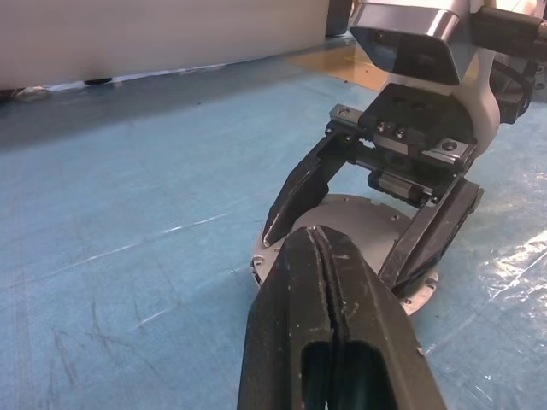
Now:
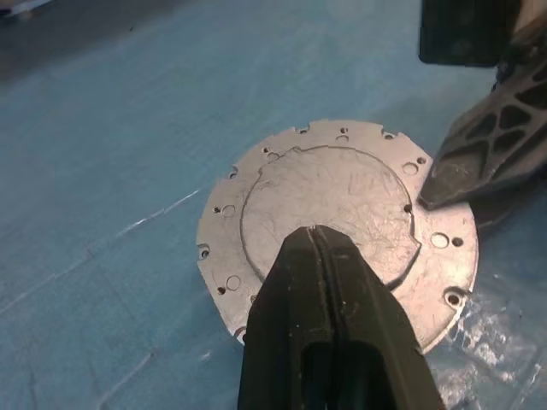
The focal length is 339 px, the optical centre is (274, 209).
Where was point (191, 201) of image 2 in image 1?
[223, 219]
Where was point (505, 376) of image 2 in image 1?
hidden
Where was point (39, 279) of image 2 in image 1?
[107, 249]
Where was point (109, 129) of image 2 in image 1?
[171, 166]
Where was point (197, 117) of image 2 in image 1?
[236, 168]
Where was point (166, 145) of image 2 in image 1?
[210, 182]
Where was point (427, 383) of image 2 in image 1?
on the gripper
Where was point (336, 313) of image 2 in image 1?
on the gripper
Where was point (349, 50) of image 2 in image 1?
hidden
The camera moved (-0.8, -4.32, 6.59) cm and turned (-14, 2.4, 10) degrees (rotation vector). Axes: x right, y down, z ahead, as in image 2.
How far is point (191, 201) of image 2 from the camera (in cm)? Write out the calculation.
In image 1: (223, 219)
Lens distortion: small
With the camera's turn undone = (223, 219) rotated by (14, -2.4, -10) degrees = (202, 146)
Parallax in y = 146 - 201 = -55 px
Pixels from centre = 146 - 209 = -63 px
Depth = (focal length × move down - pixels from centre × move ahead) / parallax = (339 × (-4.32) - (-63) × 6.59) / (-55) = (-1464.48 - (-415.17)) / (-55) = -1049.31 / (-55) = 19.1 cm
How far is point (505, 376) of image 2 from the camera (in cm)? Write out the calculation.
In image 1: hidden, so can't triangulate
Estimated depth ≈ 11.5 cm
